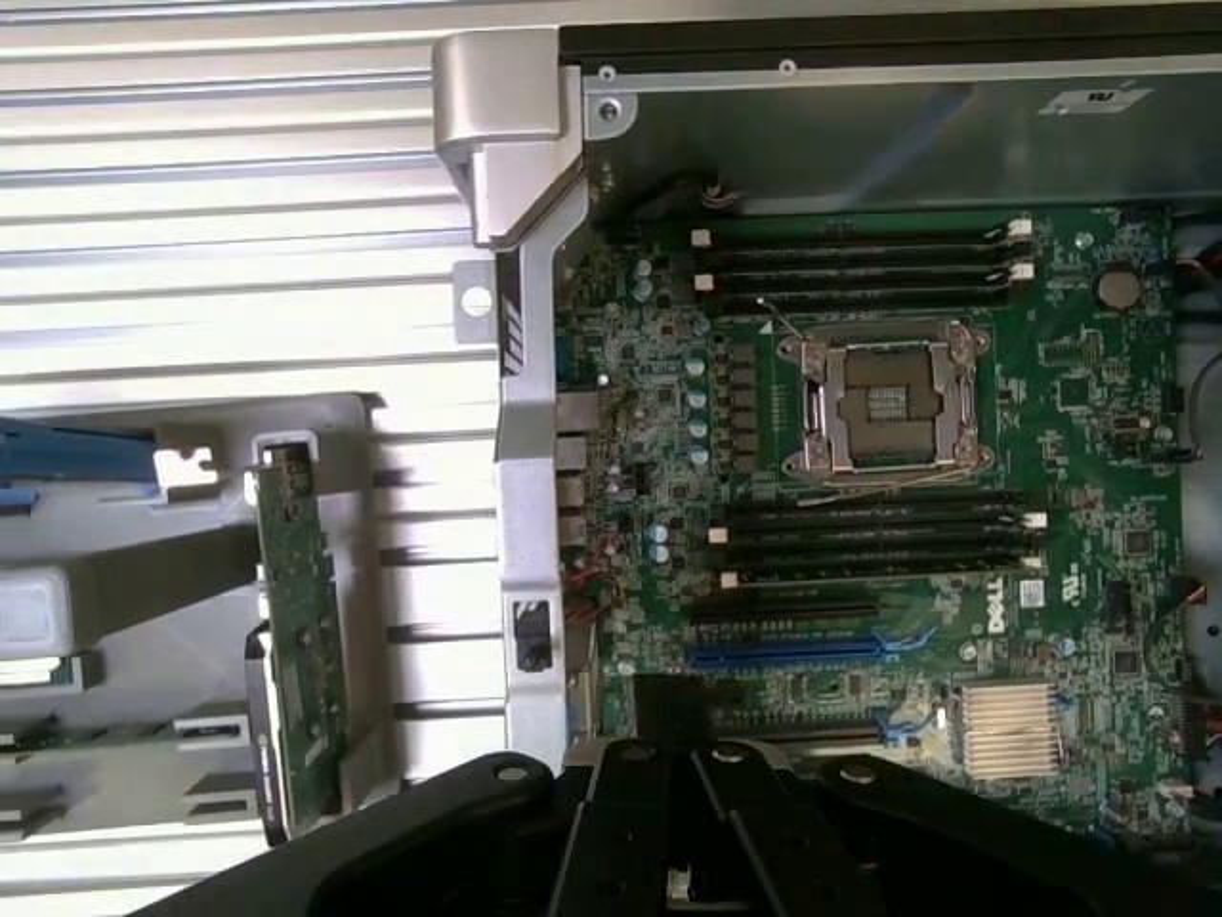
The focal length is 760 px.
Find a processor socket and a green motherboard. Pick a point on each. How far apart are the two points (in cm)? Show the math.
Processor socket: at (888, 390), depth ~ 35.5 cm
Green motherboard: at (867, 491), depth ~ 35.6 cm
Difference across the image ~ 4.9 cm
Depth difference = 35.6 - 35.5 = 0.1 cm
Total distance = sqrt(difference across the image**2 + depth difference**2) = sqrt(4.9**2 + 0.1**2) = 4.9 cm
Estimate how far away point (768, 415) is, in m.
0.356
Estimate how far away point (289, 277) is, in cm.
37.6
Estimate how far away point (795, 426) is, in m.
0.356
